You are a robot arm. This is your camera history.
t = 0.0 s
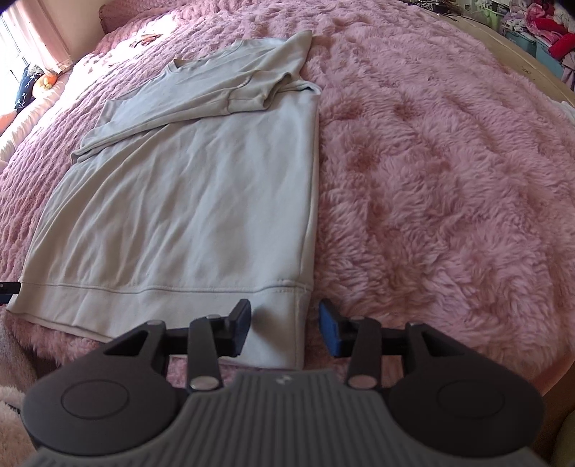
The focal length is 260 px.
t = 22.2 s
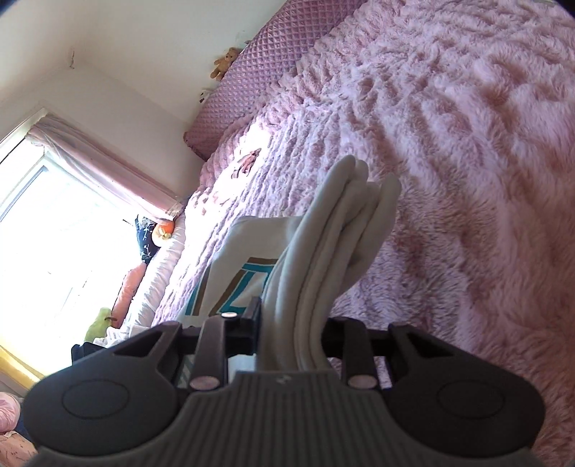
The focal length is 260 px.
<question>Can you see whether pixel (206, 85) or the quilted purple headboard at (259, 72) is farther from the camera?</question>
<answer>Pixel (206, 85).</answer>
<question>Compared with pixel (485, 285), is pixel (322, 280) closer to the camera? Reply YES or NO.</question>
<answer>YES.</answer>
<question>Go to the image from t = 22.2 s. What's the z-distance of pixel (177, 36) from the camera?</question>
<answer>161.9 cm.</answer>
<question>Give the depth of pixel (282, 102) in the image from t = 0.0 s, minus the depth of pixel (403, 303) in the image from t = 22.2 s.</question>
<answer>7.3 cm.</answer>
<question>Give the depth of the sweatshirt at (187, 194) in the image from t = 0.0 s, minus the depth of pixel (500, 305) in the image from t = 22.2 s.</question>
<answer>11.5 cm.</answer>
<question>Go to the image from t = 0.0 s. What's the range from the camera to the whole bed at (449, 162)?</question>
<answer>18.2 cm.</answer>
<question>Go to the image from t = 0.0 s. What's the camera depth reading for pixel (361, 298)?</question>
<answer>15.2 cm.</answer>
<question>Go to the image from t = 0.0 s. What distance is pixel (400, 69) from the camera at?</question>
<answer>28.4 cm.</answer>
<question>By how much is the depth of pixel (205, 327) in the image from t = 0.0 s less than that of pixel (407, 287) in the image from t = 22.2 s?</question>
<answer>14.9 cm.</answer>
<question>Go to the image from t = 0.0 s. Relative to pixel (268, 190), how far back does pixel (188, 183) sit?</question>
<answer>4.5 cm.</answer>
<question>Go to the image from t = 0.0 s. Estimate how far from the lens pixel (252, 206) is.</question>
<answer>22.2 cm.</answer>
